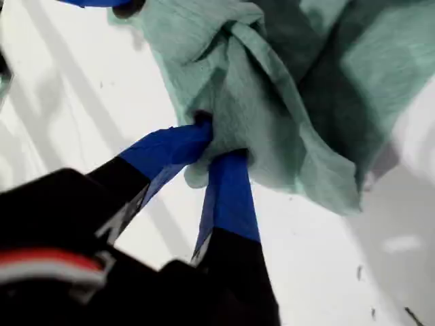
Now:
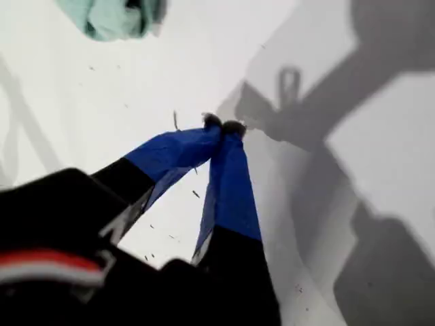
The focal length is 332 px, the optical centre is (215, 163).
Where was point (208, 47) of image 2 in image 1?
[414, 239]
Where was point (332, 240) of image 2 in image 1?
out of view
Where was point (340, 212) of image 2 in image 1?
out of view
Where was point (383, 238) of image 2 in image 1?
out of view
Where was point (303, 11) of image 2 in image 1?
out of view
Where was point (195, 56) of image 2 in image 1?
[397, 238]
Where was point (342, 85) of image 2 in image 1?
out of view
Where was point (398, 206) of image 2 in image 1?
out of view
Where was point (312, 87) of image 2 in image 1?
out of view
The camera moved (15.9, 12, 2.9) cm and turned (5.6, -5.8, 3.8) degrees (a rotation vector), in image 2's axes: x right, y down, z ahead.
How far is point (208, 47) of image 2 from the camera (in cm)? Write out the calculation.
Same point in image 1: (414, 239)
Lens distortion: small
With the camera's turn undone = (414, 239) rotated by (-5.6, 5.8, -3.8) degrees = (476, 265)
Disparity in x = 476 - 208 = 268 px
Pixels from centre = 476 - 215 = 261 px
Depth = (focal length × move right - pixels from centre × move ahead) / disparity = (332 × 15.9 - 261 × 2.9) / 268 = (5278.8 - 756.9) / 268 = 4521.9 / 268 = 16.9 cm
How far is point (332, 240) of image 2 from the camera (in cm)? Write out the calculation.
Same point in image 1: out of view, so can't triangulate
Estimated depth ≈ 15.2 cm
